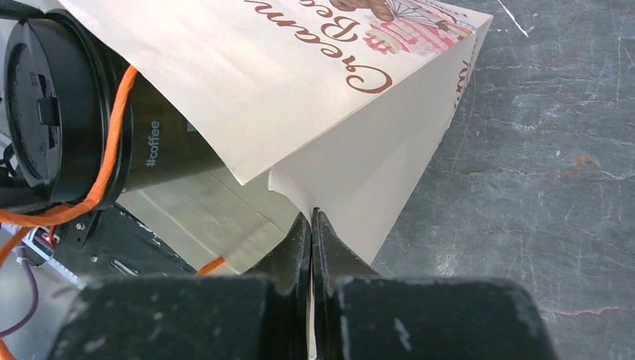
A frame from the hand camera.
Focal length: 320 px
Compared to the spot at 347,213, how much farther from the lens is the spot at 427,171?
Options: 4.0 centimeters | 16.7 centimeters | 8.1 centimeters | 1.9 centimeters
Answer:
16.7 centimeters
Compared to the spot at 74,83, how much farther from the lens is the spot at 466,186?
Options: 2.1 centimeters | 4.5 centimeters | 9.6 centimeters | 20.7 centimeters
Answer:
20.7 centimeters
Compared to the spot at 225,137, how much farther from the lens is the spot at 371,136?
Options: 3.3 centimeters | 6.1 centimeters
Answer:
6.1 centimeters
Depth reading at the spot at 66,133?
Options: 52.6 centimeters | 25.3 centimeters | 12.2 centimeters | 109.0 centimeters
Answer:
12.2 centimeters
